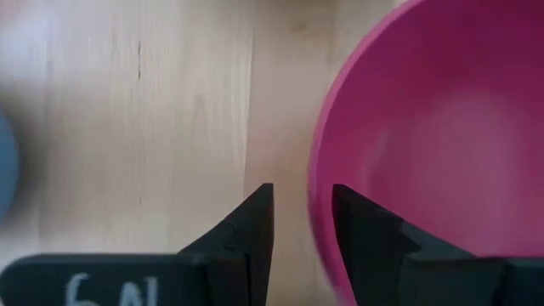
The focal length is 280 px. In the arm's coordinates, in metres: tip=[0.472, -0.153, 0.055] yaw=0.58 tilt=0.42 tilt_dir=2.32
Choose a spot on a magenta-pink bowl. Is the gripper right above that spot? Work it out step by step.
Magenta-pink bowl: pixel (429, 135)
Going straight down, the gripper lands at: (295, 186)
Gap right in the picture ~ 0.070 m
Gap up in the picture ~ 0.029 m
Picture right, in the arm's axes = (cos(yaw), sin(yaw)) = (cos(0.58), sin(0.58)) = (0.836, 0.548)
Picture up, in the arm's axes = (-sin(yaw), cos(yaw)) = (-0.548, 0.836)
Move = gap right * picture right + gap up * picture up = 0.070 * (0.836, 0.548) + 0.029 * (-0.548, 0.836) = (0.043, 0.063) m
Target = tip + move = (0.472, -0.153) + (0.043, 0.063) = (0.515, -0.090) m
Distance to move = sqrt(0.043**2 + 0.063**2) = 0.076 m
Lined up (within 0.02 m)? 0.076 >= 0.02, so no
